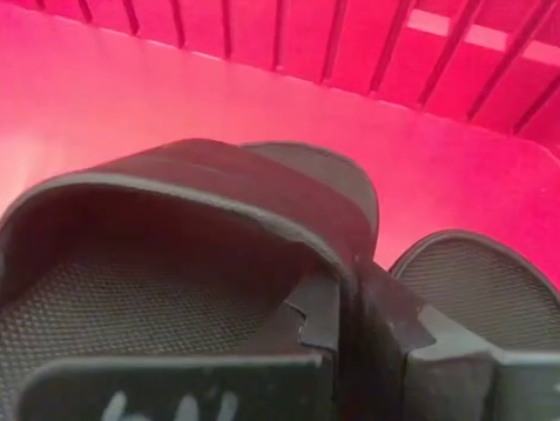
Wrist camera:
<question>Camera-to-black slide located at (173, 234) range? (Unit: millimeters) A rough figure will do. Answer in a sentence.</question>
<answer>From the lens, the black slide located at (173, 234) is about 145 millimeters away.</answer>
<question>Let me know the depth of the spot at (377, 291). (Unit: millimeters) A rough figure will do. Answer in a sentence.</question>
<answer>Measured from the camera, the spot at (377, 291) is 77 millimeters away.</answer>
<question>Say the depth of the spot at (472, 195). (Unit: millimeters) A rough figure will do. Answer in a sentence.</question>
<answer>The z-distance from the camera to the spot at (472, 195) is 224 millimeters.</answer>
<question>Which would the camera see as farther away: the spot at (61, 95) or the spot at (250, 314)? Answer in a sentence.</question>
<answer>Between the spot at (61, 95) and the spot at (250, 314), the greater distance from the camera belongs to the spot at (61, 95).</answer>
